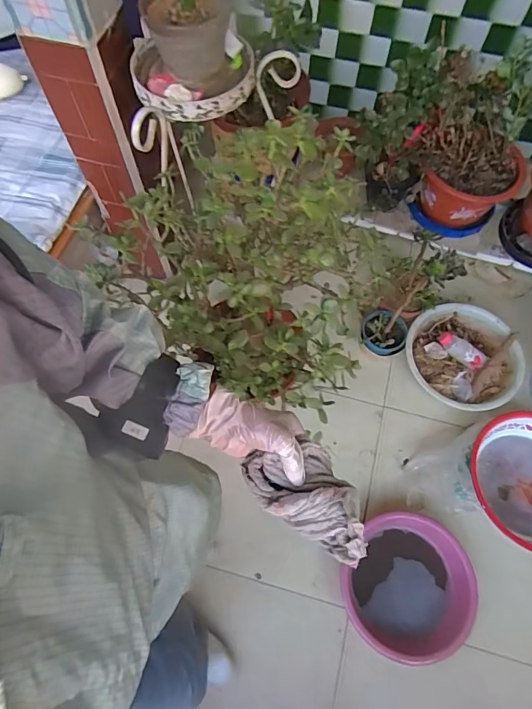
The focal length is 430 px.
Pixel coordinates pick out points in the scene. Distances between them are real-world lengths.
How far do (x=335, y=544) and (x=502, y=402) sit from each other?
3.587 ft

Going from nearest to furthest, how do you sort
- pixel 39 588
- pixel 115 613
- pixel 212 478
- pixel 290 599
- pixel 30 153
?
1. pixel 39 588
2. pixel 115 613
3. pixel 212 478
4. pixel 290 599
5. pixel 30 153

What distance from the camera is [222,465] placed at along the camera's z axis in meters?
1.24

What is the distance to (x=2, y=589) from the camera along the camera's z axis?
191 mm

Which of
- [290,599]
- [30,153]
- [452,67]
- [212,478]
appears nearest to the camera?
[212,478]

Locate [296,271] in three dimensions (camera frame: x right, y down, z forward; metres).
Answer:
(0.070, -0.189, 0.984)

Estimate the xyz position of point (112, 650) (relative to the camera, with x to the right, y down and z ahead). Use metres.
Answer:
(-0.102, 0.197, 0.285)

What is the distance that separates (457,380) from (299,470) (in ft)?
3.43

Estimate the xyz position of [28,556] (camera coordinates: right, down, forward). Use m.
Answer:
(-0.114, 0.097, 0.206)

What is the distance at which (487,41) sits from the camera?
146.6cm

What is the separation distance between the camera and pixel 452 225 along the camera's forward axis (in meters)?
1.34

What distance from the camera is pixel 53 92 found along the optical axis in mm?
971

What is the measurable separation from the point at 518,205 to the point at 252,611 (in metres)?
1.46

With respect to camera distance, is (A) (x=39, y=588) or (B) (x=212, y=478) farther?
(B) (x=212, y=478)

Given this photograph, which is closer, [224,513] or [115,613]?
[115,613]

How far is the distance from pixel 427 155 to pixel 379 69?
27.85 inches

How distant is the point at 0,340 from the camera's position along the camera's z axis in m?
0.17

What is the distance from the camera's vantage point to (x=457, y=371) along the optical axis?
133.2 cm

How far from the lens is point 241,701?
1.11m

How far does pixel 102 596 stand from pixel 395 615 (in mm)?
1109

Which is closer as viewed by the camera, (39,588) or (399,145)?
(39,588)

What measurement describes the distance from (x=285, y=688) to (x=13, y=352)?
4.253ft

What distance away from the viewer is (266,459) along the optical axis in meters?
0.46
